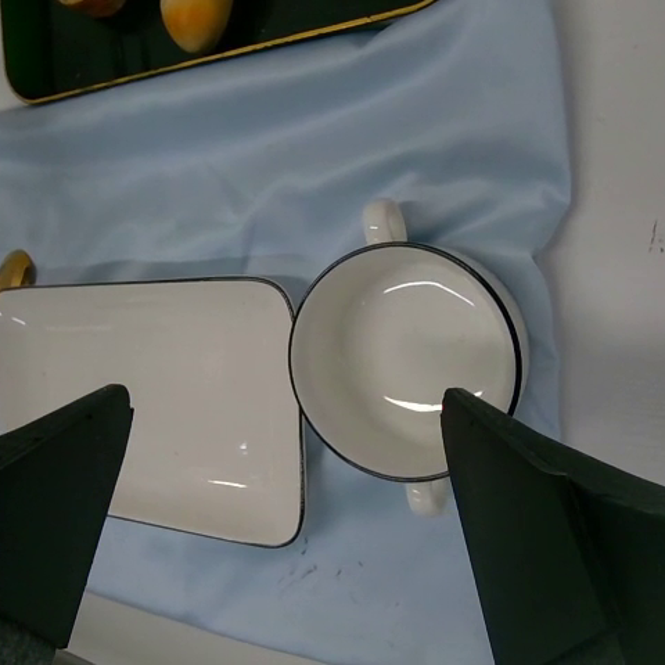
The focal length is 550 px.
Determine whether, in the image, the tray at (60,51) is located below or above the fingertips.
above
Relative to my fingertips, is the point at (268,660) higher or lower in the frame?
lower
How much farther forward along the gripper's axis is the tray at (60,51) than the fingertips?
roughly 30.4 centimeters
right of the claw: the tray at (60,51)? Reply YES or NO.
NO
